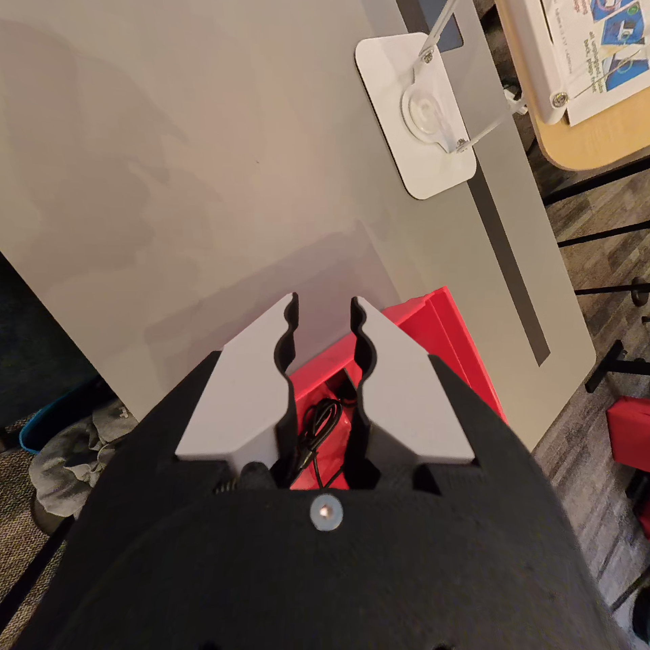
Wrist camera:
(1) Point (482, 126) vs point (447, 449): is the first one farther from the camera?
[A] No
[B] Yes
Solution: B
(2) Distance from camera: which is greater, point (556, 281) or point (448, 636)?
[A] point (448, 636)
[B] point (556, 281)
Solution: B
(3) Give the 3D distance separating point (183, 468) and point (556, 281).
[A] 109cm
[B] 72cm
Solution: B
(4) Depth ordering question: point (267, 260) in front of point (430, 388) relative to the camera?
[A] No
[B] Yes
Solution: A
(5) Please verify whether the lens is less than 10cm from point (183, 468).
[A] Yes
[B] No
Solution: A
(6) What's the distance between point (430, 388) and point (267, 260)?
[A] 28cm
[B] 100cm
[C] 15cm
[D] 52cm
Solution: A
